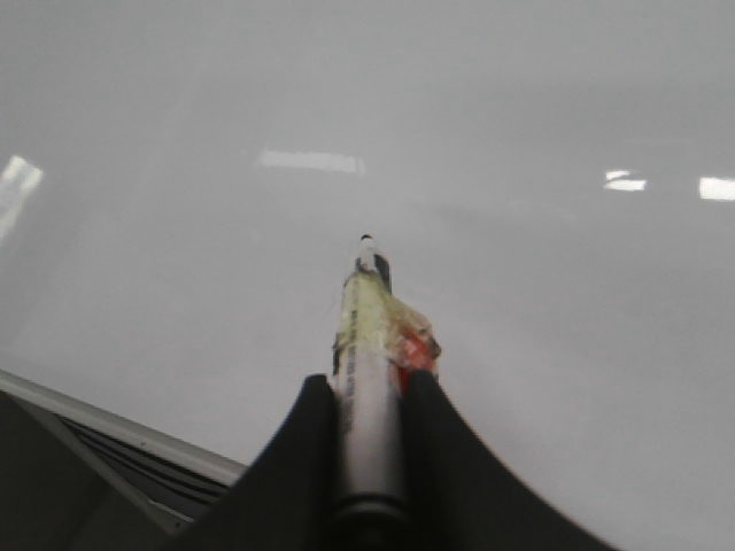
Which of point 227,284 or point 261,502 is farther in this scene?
point 227,284

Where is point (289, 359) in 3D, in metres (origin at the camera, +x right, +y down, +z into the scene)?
(-0.053, 0.062, 0.360)

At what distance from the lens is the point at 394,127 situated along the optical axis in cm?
29.8

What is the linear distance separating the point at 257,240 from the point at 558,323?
0.19m

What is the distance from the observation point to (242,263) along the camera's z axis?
0.36m

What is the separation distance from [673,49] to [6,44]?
45.1 centimetres

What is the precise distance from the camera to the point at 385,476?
8.8cm

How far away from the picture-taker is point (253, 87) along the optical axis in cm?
33.4

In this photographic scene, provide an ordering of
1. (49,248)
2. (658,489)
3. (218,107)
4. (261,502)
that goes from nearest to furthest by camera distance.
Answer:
1. (261,502)
2. (658,489)
3. (218,107)
4. (49,248)

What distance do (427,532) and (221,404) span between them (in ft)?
1.11

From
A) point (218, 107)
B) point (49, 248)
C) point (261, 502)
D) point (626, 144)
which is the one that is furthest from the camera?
point (49, 248)

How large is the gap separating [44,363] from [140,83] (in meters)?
0.26

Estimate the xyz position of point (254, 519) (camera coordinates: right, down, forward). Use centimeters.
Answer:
(-1.4, 3.0, 6.8)

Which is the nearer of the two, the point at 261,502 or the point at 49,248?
the point at 261,502

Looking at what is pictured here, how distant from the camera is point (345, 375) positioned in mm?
113

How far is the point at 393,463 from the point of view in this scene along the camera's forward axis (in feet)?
0.30

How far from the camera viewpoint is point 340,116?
312 mm

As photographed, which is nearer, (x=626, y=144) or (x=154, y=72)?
(x=626, y=144)

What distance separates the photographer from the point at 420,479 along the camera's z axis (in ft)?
0.29

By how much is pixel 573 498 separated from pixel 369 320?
0.714ft

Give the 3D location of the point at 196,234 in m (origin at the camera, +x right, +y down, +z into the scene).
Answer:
(-0.117, -0.019, 0.375)

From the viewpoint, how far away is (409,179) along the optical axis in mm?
300

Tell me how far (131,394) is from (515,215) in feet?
1.06
